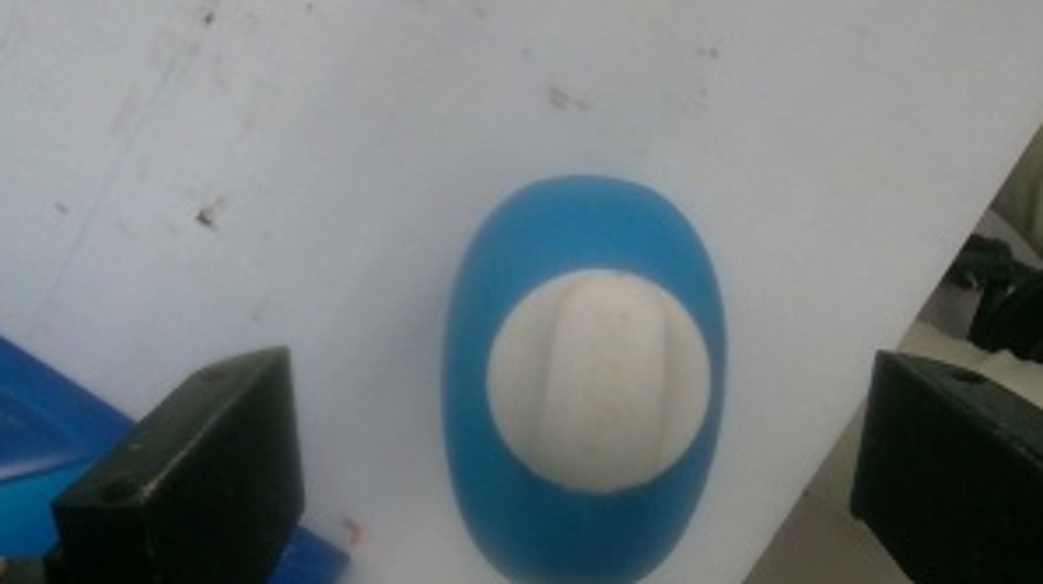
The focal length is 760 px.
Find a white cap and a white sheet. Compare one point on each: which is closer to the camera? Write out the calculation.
White cap: pixel (600, 375), depth ≈ 10.1 cm
White sheet: pixel (288, 106), depth ≈ 29.2 cm
Compare the depths: 10.1 < 29.2
Closer: white cap
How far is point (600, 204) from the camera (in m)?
0.13
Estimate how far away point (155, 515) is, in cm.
7.3
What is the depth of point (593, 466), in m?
0.11
